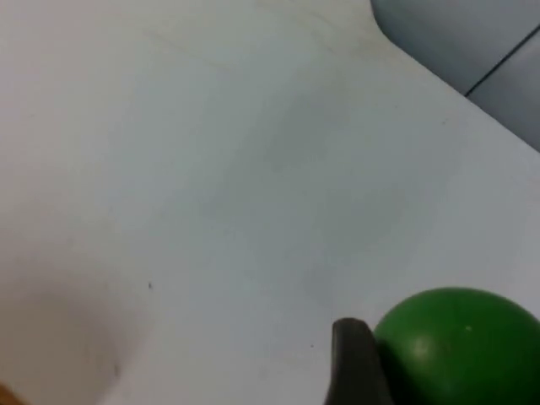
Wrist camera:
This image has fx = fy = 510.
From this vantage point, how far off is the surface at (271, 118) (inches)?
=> 15.8
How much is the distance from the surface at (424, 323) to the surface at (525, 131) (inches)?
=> 16.9
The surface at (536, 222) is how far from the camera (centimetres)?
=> 40.6
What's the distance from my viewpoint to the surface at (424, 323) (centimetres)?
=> 10.7
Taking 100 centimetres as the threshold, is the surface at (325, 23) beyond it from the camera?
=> No.
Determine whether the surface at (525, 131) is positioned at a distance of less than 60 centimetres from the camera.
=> Yes.
